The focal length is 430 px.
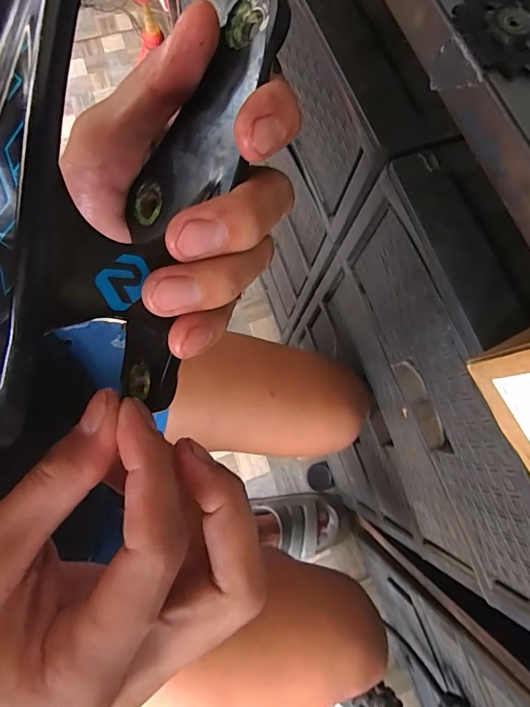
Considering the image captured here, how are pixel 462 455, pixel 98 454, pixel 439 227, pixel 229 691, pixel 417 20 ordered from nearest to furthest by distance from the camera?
pixel 98 454 → pixel 417 20 → pixel 439 227 → pixel 462 455 → pixel 229 691

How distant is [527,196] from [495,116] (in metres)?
0.036

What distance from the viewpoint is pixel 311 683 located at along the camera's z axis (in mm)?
440

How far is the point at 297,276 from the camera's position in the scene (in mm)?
697

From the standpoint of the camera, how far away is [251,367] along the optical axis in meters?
0.490

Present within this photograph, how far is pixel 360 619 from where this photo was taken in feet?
1.539

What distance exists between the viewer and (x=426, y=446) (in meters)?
0.428

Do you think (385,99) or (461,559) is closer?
(385,99)

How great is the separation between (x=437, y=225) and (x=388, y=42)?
15.6 centimetres

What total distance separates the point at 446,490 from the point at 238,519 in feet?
1.056

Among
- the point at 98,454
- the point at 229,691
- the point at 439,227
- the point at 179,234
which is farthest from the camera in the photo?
the point at 229,691

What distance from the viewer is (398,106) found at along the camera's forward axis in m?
0.300

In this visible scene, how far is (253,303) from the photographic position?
3.539 feet

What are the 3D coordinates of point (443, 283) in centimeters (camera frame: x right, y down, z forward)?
(12.5, -5.2, 29.4)

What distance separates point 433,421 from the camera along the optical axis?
42.3 cm

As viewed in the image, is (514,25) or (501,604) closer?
(514,25)

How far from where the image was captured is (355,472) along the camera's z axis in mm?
798

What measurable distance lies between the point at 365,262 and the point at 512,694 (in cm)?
42.4

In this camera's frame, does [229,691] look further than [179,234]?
Yes

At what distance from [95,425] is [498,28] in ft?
0.809

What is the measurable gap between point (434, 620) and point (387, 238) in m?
0.546

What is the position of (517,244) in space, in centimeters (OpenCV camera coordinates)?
(17.8, -8.0, 29.5)

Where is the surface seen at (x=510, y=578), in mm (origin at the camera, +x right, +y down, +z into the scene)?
(192, 169, 366)
